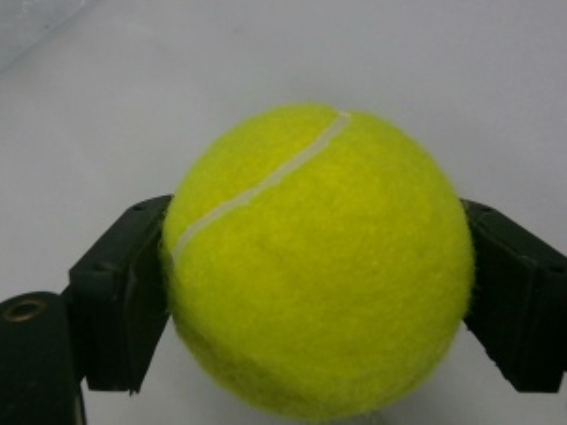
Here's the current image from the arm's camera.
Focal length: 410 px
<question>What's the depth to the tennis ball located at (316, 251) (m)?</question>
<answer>0.067 m</answer>
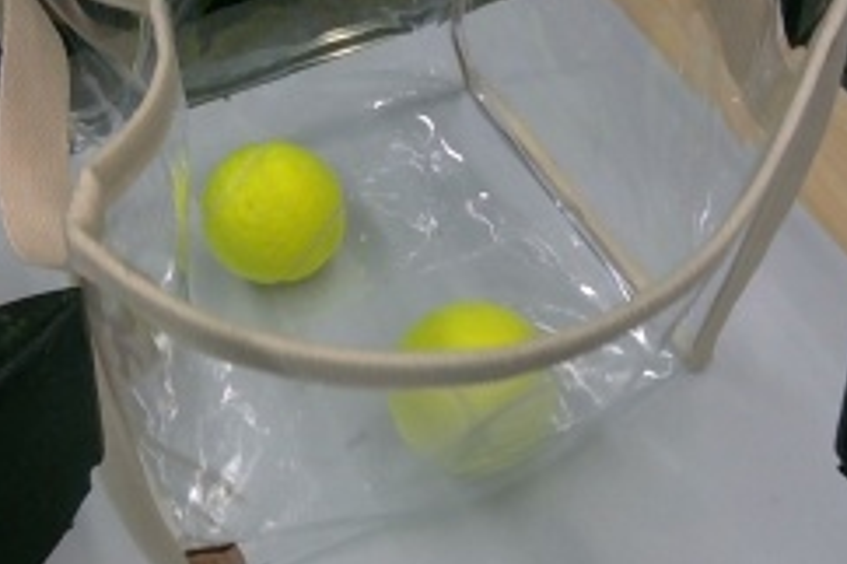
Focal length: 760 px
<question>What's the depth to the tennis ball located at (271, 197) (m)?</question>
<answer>0.331 m</answer>
